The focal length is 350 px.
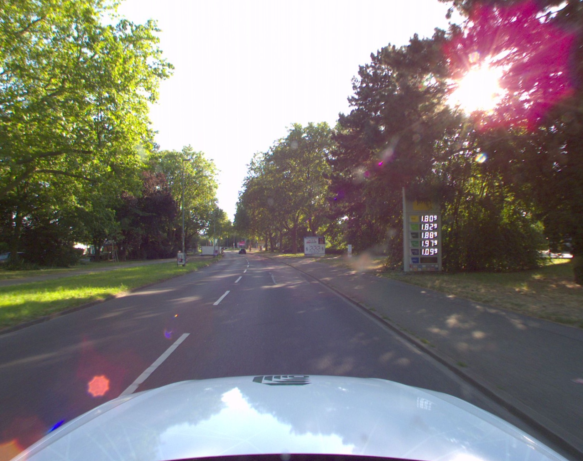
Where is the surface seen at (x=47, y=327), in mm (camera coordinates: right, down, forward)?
(-4978, 1950, 6743)

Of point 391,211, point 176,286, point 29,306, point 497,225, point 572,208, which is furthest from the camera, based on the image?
point 391,211

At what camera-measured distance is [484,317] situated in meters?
7.02

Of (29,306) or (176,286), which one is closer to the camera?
(29,306)

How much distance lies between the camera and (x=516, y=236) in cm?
1581

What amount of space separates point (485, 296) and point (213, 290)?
8501 millimetres

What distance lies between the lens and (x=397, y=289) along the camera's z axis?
38.3ft

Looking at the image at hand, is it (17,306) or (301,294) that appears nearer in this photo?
(17,306)

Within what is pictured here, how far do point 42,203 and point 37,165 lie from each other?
914cm

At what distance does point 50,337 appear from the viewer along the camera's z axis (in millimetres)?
5982

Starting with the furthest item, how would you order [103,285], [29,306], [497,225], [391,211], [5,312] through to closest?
[391,211] > [497,225] > [103,285] > [29,306] > [5,312]

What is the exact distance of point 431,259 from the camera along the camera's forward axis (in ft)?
54.5

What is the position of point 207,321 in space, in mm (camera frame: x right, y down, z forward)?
(-1748, 1857, 6966)

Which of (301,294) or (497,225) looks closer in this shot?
(301,294)

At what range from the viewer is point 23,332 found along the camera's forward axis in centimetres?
627

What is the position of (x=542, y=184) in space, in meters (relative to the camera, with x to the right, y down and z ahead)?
(8.08, -1.44, 11.60)

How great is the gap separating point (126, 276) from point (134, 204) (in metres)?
23.6

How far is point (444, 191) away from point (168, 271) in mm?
16671

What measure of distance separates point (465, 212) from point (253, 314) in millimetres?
13319

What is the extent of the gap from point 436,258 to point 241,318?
12.2 m

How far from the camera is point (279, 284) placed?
571 inches

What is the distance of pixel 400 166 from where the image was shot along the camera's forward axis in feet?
47.9

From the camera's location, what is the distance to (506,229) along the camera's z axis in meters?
15.6
